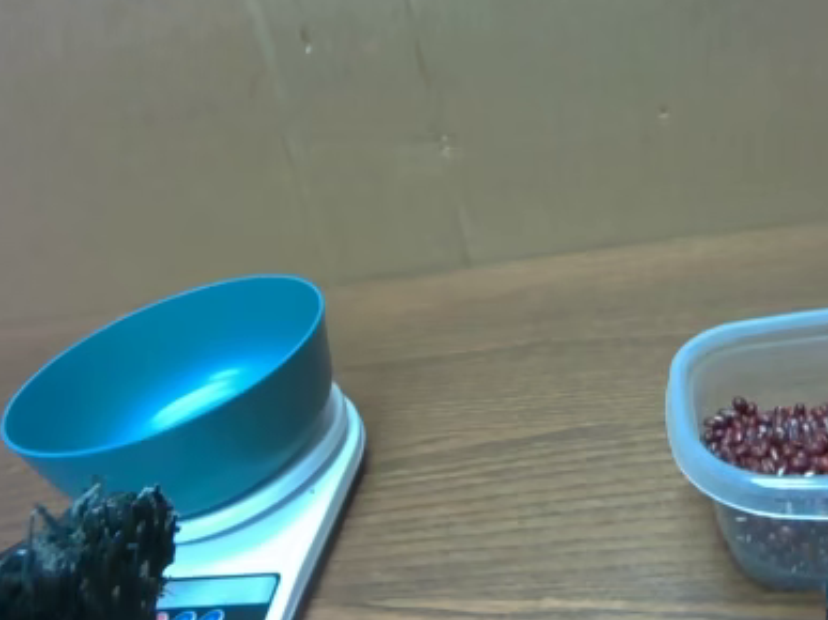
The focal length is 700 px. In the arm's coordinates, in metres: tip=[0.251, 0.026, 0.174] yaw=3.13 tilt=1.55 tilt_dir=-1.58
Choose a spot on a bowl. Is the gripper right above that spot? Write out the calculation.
Bowl: pixel (240, 345)
Going straight down, the gripper lands: below the picture
Gap right in the picture ≈ -0.207 m
Gap up in the picture ≈ 0.311 m
Picture right, in the arm's axes = (cos(yaw), sin(yaw)) = (cos(3.13), sin(3.13)) = (-1.000, 0.012)
Picture up, in the arm's axes = (-sin(yaw), cos(yaw)) = (-0.012, -1.000)
Move = gap right × picture right + gap up × picture up = -0.207 × (-1.000, 0.012) + 0.311 × (-0.012, -1.000) = (0.203, -0.313) m
Goal = tip + move = (0.251, 0.026) + (0.203, -0.313) = (0.454, -0.287) m
Distance to move = √(0.203² + (-0.313)²) = 0.373 m
Lined up (within 0.02 m)? 0.373 ≥ 0.02, so no
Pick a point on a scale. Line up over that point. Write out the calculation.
Scale: pixel (253, 544)
Going straight down, the gripper lands: below the picture
Gap right in the picture ≈ -0.165 m
Gap up in the picture ≈ 0.178 m
Picture right, in the arm's axes = (cos(yaw), sin(yaw)) = (cos(3.13), sin(3.13)) = (-1.000, 0.012)
Picture up, in the arm's axes = (-sin(yaw), cos(yaw)) = (-0.012, -1.000)
Move = gap right × picture right + gap up × picture up = -0.165 × (-1.000, 0.012) + 0.178 × (-0.012, -1.000) = (0.163, -0.180) m
Goal = tip + move = (0.251, 0.026) + (0.163, -0.180) = (0.414, -0.154) m
Distance to move = √(0.163² + (-0.180)²) = 0.243 m
Lined up already (within 0.02 m)? 0.243 ≥ 0.02, so no
